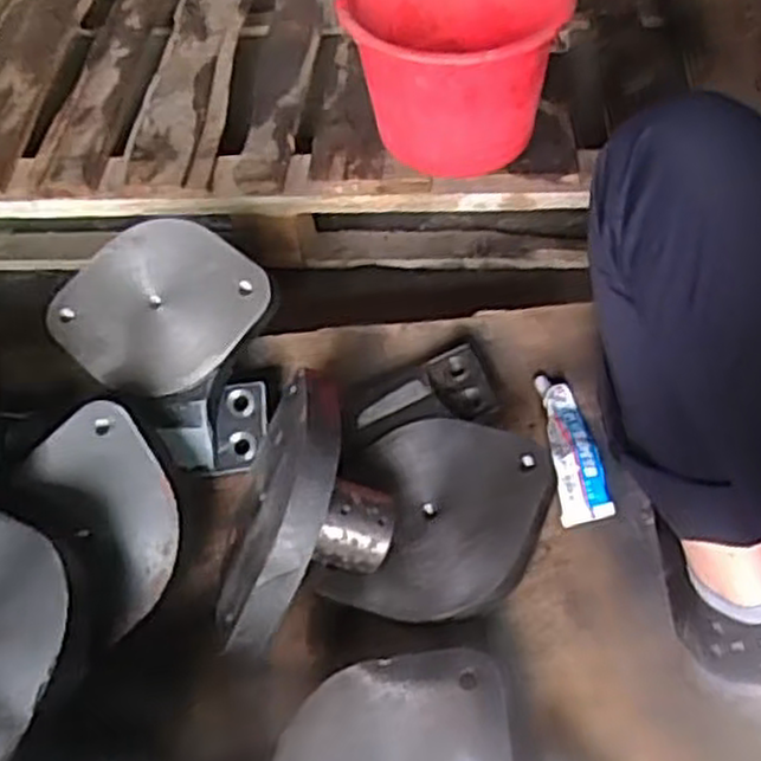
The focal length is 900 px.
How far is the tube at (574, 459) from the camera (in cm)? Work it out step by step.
Opposite edges: (560, 378), (588, 525)
Physical size ≈ 11.0 cm
Apparent size = √((588 - 560)² + (525 - 378)²) = 150 px
Depth = focal length × physical size / apparent size = 900 × 11.0 / 150 = 66.0 cm
